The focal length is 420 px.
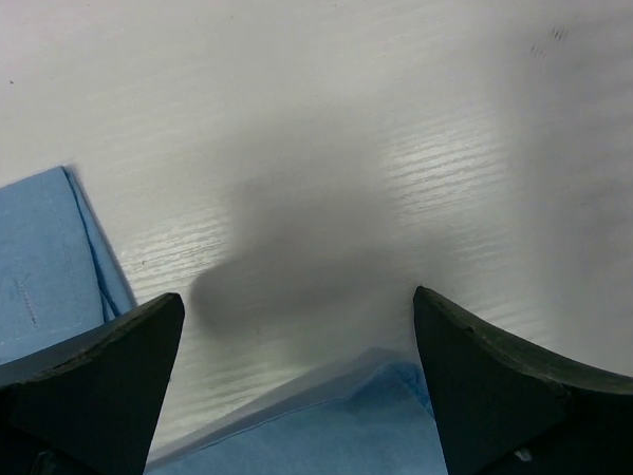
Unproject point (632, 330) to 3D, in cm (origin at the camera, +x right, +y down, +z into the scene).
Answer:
(11.0, 3.3, 14.5)

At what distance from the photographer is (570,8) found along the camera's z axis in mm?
136

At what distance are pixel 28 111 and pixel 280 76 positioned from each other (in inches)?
3.73

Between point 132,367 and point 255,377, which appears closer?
point 132,367

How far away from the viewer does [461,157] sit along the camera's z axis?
14.2cm

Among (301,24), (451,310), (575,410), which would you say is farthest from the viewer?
(301,24)

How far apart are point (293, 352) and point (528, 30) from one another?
13.6 centimetres

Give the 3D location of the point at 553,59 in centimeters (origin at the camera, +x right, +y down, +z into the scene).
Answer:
(7.7, -5.8, 13.6)

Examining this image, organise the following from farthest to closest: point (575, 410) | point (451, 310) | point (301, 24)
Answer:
point (301, 24)
point (451, 310)
point (575, 410)

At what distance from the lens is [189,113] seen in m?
0.148

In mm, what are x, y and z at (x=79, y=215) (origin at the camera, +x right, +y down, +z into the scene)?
(-87, -8, 152)

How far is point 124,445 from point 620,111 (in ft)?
0.582

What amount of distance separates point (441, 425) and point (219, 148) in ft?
0.377

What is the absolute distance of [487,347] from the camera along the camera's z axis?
0.091 metres

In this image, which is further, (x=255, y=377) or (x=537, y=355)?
(x=255, y=377)

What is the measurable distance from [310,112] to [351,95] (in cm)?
1.5

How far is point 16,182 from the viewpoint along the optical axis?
15.4 centimetres

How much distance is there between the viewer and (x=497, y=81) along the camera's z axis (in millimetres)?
139

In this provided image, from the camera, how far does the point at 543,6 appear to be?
0.447 feet

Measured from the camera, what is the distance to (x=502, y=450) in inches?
3.17

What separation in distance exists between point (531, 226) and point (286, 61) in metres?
0.101

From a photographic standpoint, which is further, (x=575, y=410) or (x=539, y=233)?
(x=539, y=233)

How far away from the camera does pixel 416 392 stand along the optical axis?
152 millimetres
